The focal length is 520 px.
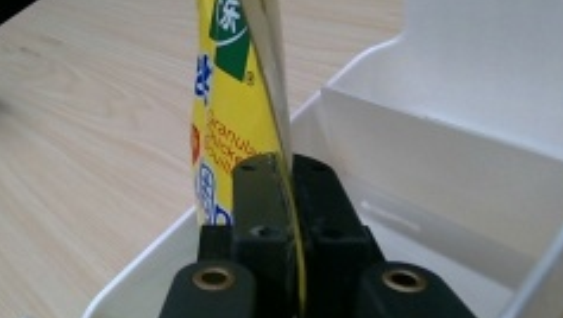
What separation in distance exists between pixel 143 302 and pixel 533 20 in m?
0.208

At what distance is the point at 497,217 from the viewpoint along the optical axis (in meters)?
0.232

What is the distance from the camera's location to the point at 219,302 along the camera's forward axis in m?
0.064

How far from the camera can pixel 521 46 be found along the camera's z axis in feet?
0.790

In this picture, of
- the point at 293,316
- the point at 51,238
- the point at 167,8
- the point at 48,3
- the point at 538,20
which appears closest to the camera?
the point at 293,316

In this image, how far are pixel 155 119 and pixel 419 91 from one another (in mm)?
197

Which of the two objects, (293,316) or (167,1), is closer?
(293,316)

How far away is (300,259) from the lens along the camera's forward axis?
0.079m

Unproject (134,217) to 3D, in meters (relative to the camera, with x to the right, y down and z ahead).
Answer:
(-0.094, 0.037, 0.320)

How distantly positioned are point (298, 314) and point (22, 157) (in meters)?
0.391

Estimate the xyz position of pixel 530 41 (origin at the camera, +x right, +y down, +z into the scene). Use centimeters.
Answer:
(10.7, -5.1, 23.6)

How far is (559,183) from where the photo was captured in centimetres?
19.9

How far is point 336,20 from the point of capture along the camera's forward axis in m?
0.420

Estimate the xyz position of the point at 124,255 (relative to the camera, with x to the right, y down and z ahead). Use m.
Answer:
(-0.093, 0.057, 0.299)

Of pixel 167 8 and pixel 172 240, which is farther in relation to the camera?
pixel 167 8

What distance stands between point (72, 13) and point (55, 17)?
2.4 cm

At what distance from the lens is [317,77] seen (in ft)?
1.223

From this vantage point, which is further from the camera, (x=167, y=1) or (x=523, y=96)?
(x=167, y=1)

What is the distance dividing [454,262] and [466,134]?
0.207 feet

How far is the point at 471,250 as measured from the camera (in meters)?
0.244

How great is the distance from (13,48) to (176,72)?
272 millimetres

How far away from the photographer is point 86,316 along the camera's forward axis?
0.207m

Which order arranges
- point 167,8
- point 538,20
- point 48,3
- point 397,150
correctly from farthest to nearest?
point 48,3, point 167,8, point 397,150, point 538,20
